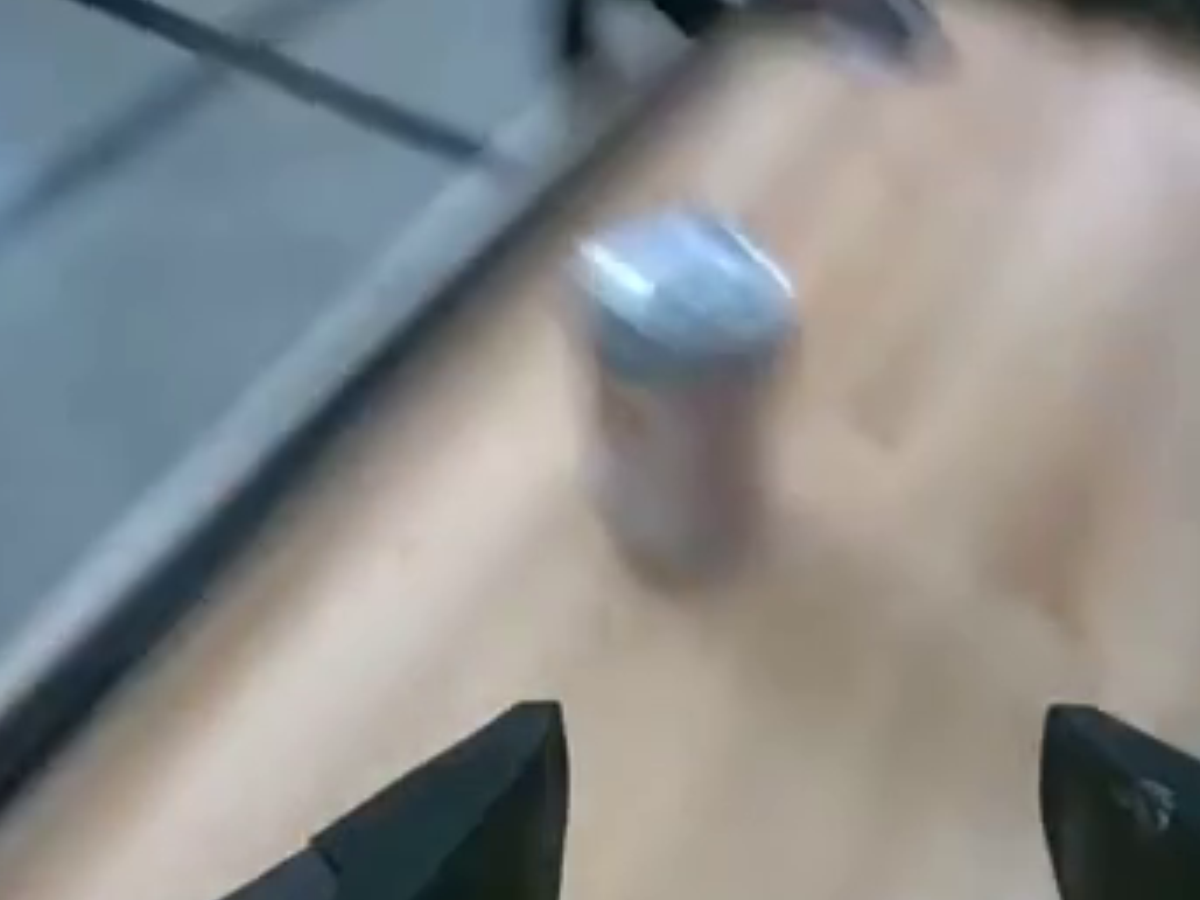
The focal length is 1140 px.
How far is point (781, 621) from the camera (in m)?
0.42
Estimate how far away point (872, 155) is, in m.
0.56
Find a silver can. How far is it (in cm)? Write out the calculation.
Position in the image: (687, 295)
Edge pixels: (594, 398), (768, 386)
Size in pixels = sqrt((768 - 594)^2 + (398 - 386)^2) = 174 px
Real size ≈ 5.4 cm
Distance = focal length * real size / size in pixels = 1140 * 5.4 / 174 = 35.4 cm
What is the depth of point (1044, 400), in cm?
47.6
